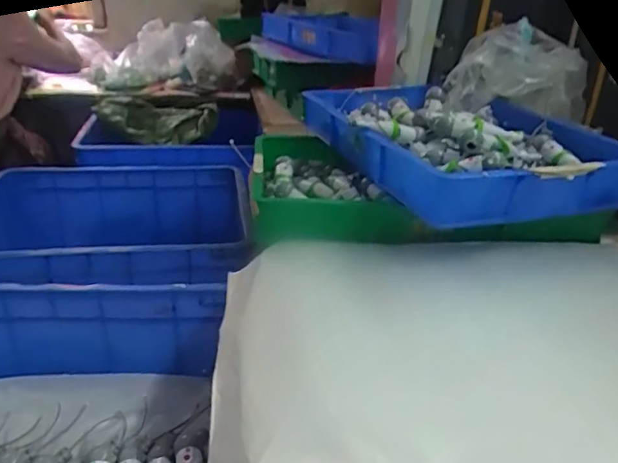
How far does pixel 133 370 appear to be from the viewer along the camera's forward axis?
781 mm

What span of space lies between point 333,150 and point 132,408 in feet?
2.00

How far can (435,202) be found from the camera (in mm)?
713

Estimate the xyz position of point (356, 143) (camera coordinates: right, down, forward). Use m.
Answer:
(0.081, -0.153, 0.894)

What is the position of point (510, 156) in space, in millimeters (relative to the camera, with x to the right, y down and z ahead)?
(304, -113, 794)

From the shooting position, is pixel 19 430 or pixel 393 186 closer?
pixel 19 430

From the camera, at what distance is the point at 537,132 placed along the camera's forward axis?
0.89 metres

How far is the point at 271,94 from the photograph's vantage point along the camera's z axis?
192.8cm

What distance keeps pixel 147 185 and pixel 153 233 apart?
0.464ft

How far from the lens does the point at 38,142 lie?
4.997 ft

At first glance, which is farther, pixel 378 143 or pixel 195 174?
pixel 195 174

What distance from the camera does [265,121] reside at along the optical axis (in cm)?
158.8

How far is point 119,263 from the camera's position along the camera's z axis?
0.89 m

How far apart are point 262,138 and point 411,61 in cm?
43.0

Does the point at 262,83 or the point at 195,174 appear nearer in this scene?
the point at 195,174

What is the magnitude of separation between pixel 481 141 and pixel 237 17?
1.88 m

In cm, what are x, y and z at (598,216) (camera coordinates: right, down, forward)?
(43.0, -2.3, 79.1)

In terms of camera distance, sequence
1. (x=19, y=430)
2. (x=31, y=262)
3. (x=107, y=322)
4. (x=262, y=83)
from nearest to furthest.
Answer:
(x=19, y=430)
(x=107, y=322)
(x=31, y=262)
(x=262, y=83)

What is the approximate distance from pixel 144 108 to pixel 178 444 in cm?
143.0

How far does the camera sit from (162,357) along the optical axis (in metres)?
0.78

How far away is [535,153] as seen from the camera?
2.709 feet

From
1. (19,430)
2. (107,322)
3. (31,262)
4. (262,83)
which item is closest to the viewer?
(19,430)

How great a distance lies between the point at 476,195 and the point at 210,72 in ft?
5.60
